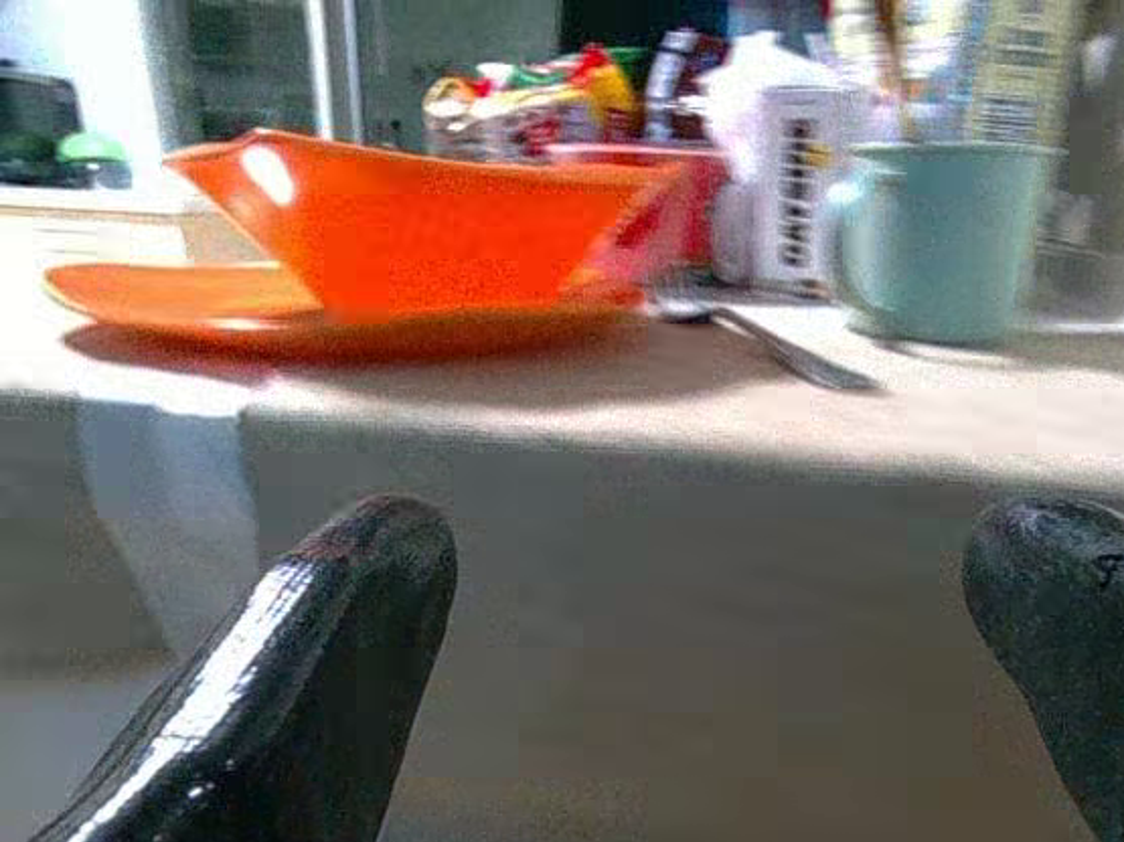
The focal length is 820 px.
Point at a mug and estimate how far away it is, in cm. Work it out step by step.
Pixel: (940, 235)
Edges: (823, 219), (1033, 251)
Size in pixels = √((1033 - 823)² + (251 - 219)²) = 212 px
Real size ≈ 9.0 cm
Depth = focal length × real size / size in pixels = 820 × 9.0 / 212 = 34.8 cm
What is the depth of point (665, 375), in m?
0.261
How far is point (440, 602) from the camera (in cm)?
9.7
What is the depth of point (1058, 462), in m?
0.188
